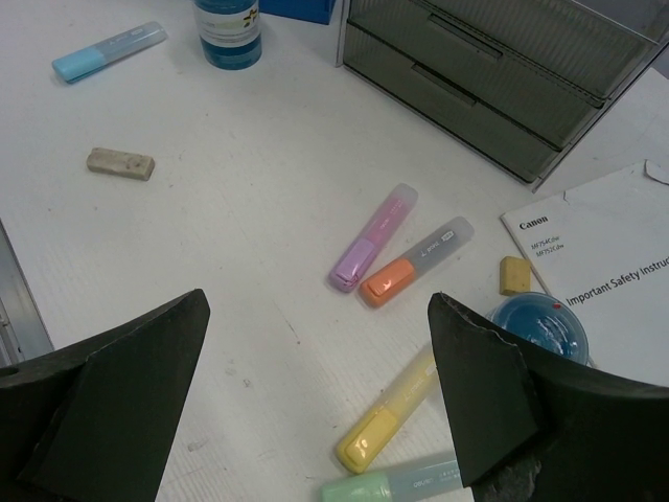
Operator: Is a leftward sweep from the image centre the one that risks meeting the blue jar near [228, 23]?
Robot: Yes
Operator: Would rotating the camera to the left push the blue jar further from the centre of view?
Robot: No
